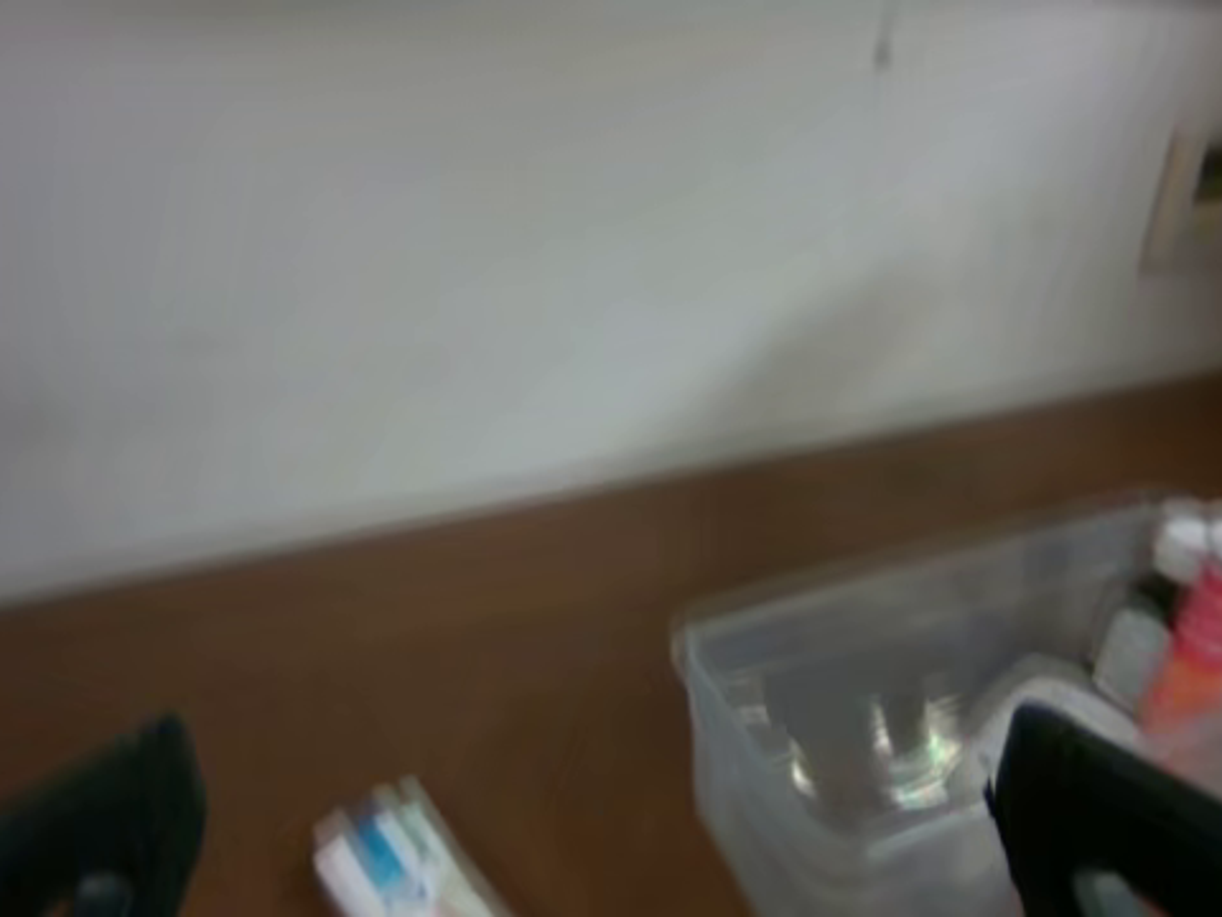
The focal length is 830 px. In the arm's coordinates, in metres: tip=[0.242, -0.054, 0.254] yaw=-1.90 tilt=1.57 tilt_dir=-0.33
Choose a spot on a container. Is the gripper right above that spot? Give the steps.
Container: pixel (843, 663)
Going straight down, the gripper lands: below the picture
Error right in the picture ≈ 0.117 m
Error up in the picture ≈ 0.261 m
Picture right, in the arm's axes = (cos(yaw), sin(yaw)) = (cos(-1.90), sin(-1.90)) = (-0.323, -0.946)
Picture up, in the arm's axes = (-sin(yaw), cos(yaw)) = (0.946, -0.323)
Move = error right × picture right + error up × picture up = 0.117 × (-0.323, -0.946) + 0.261 × (0.946, -0.323) = (0.209, -0.195) m
New position = tip + move = (0.242, -0.054) + (0.209, -0.195) = (0.451, -0.249) m
Length of the move = √(0.209² + (-0.195)²) = 0.286 m
Lined up (within 0.02 m)? 0.286 ≥ 0.02, so no
